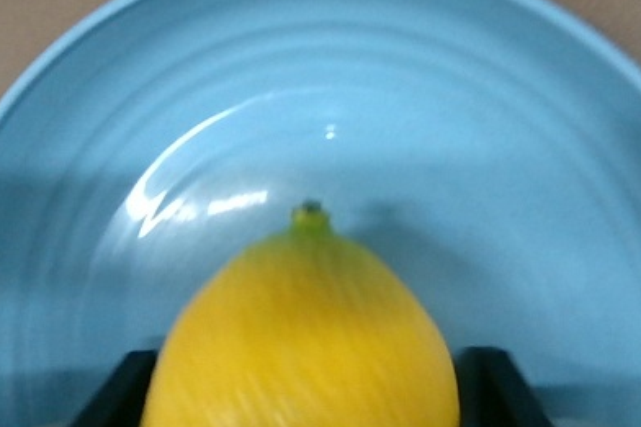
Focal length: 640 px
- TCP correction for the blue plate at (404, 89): Right by 2.0 centimeters, up by 7.1 centimeters.
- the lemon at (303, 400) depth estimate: 10.5 centimeters.
